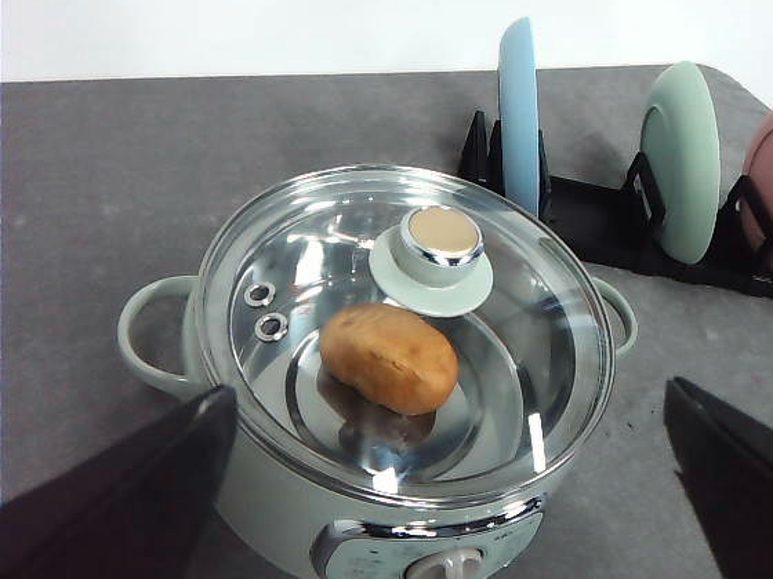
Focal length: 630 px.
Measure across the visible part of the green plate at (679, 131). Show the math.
Physical size ~ 19.3 cm
Opposite edges: (669, 68), (696, 262)
Size in pixels = sqrt((696 - 669)**2 + (262 - 68)**2) = 196 px
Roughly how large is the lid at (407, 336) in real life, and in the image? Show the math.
Physical size ~ 23.6 cm
Opposite edges: (200, 282), (608, 390)
Size in pixels = sqrt((608 - 200)**2 + (390 - 282)**2) = 422 px
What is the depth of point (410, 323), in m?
0.40
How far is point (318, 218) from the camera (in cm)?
41.1
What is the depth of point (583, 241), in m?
0.64
